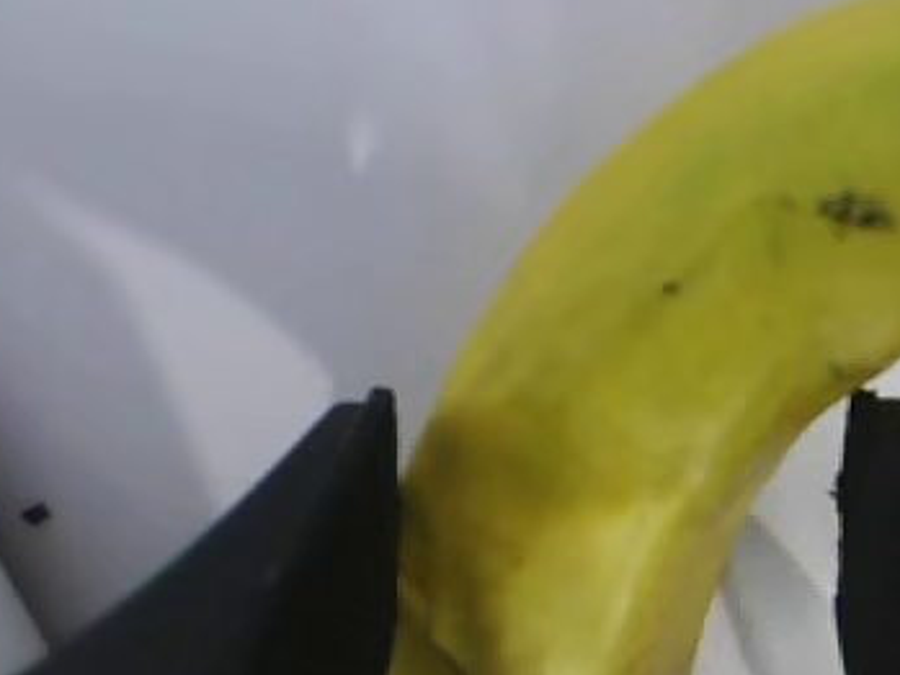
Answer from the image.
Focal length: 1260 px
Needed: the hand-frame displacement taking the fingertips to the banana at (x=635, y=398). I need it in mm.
The move is 2 millimetres to the right, 15 millimetres up and 8 millimetres back.
